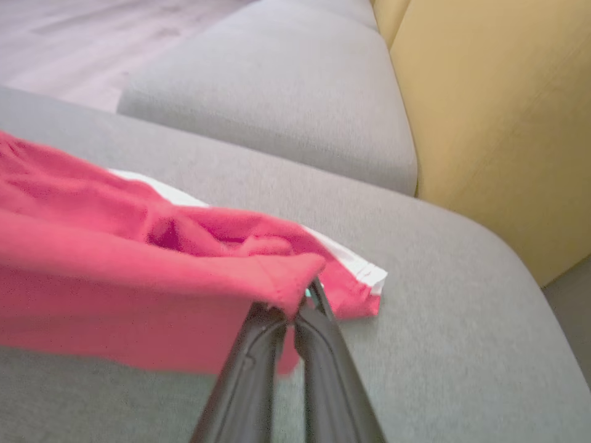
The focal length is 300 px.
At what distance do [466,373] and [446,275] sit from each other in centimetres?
10.7

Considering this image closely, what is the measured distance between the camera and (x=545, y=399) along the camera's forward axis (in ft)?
0.789

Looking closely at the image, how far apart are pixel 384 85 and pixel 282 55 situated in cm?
26.9

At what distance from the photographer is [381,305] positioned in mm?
260

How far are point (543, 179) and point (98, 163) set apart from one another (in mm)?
569

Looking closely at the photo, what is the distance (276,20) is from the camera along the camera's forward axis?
92.2cm

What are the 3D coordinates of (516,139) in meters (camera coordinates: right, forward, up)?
(0.308, 0.433, 0.114)

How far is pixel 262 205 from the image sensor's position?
0.313m

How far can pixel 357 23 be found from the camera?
126.6 cm

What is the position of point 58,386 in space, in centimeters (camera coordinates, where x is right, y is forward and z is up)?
(-13.2, 15.4, -9.1)

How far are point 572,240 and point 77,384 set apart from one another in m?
0.682

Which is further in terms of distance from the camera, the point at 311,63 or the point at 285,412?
the point at 311,63

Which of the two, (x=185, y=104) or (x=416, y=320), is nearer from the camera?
(x=416, y=320)

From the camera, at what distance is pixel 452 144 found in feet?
1.743

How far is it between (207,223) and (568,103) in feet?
1.516

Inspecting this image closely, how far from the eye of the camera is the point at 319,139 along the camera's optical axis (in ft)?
1.733

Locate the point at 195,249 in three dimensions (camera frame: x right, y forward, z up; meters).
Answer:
(-0.067, 0.200, -0.019)

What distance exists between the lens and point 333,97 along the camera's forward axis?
0.612 m

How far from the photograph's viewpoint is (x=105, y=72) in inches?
48.27

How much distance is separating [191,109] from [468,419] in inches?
21.16

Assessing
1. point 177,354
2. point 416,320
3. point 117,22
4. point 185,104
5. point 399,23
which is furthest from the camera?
point 117,22

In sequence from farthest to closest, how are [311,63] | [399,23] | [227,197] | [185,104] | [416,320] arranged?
[399,23]
[311,63]
[185,104]
[227,197]
[416,320]
